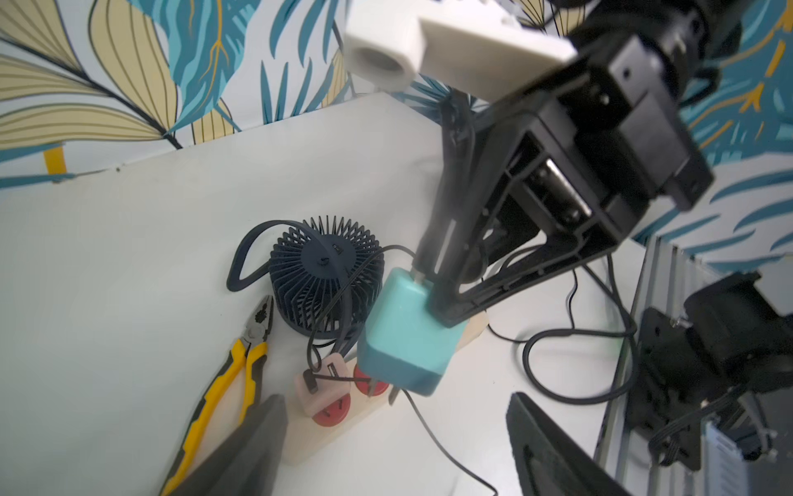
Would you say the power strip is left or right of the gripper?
Looks like left.
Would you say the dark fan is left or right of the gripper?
Looks like left.
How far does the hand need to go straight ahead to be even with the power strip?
7.9 cm forward.
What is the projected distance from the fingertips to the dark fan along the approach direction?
Around 18.7 cm to go.
